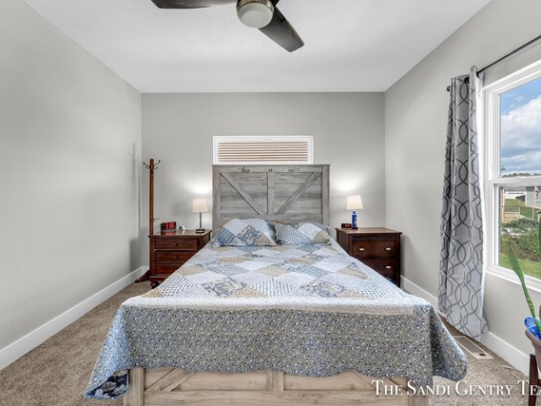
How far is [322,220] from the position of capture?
408 centimetres

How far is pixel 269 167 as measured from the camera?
408 cm

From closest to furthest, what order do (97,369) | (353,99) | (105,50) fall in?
(97,369) → (105,50) → (353,99)

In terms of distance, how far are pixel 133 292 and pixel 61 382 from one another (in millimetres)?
1718

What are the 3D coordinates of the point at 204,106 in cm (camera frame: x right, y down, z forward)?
(-97, -143, 418)

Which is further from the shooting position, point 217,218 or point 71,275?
point 217,218

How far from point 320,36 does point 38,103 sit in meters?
2.58

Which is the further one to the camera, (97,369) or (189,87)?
(189,87)

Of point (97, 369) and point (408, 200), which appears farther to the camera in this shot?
point (408, 200)

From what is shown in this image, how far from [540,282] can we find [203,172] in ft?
12.3

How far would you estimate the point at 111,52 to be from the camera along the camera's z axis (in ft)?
10.0

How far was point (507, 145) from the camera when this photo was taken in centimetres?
227

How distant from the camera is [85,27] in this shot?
102 inches

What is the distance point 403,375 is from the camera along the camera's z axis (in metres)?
1.46

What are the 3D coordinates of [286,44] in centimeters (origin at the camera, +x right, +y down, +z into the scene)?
(12, -123, 221)

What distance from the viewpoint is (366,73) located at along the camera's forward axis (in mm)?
3553

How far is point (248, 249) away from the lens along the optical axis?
9.90 ft

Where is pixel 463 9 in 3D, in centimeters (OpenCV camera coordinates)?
(158, -158, 234)

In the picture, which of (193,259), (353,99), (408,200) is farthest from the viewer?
(353,99)

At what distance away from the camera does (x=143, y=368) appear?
1.51 metres

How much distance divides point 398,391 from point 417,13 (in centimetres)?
278

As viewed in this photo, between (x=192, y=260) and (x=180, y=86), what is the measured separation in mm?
2621

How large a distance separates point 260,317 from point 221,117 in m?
3.32
